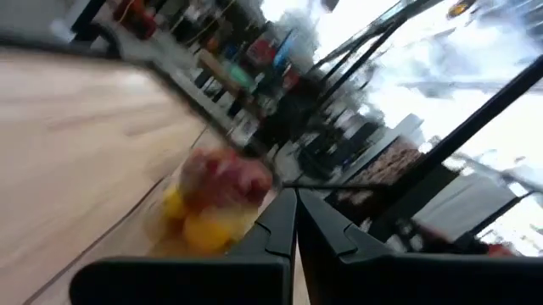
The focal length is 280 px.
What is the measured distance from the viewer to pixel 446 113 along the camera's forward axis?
167.57 inches

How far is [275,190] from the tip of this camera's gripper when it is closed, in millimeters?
647

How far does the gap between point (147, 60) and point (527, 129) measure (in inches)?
168.79

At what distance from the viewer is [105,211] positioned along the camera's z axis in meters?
0.29

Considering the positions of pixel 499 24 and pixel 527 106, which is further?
pixel 527 106

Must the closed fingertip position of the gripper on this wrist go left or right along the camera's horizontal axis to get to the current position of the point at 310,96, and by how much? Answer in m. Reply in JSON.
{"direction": "right", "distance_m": 0.075}

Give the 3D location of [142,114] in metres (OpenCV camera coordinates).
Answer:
(-0.246, -0.076, 0.516)

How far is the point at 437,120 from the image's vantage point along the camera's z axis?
4.30 metres

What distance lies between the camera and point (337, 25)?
13.157 ft

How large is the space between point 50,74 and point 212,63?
155.6cm

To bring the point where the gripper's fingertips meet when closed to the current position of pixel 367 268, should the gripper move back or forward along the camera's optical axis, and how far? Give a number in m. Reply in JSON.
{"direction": "back", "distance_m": 0.063}

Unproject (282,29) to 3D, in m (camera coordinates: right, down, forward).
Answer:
(0.135, -1.947, 4.224)

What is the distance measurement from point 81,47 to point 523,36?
365.4cm

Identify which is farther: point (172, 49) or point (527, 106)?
point (172, 49)

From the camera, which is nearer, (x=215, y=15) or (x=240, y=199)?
(x=240, y=199)

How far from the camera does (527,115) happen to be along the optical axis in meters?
3.20

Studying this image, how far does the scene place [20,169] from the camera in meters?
0.26

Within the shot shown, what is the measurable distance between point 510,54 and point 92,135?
12.923 feet

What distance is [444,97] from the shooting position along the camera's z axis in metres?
4.14

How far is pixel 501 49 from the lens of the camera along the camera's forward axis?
2.95m

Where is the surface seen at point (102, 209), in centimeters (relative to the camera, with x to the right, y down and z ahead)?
(-18.3, 5.8, 29.1)

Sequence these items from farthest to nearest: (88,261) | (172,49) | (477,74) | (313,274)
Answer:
1. (172,49)
2. (477,74)
3. (88,261)
4. (313,274)

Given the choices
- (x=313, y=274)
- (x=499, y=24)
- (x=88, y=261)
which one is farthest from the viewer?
(x=499, y=24)

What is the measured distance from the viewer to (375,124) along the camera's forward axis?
15.548ft

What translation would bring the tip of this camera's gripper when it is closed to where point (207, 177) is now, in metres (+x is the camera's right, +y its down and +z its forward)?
(-0.081, 0.005, 0.184)

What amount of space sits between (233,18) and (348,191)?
14.411ft

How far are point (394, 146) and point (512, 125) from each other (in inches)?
58.24
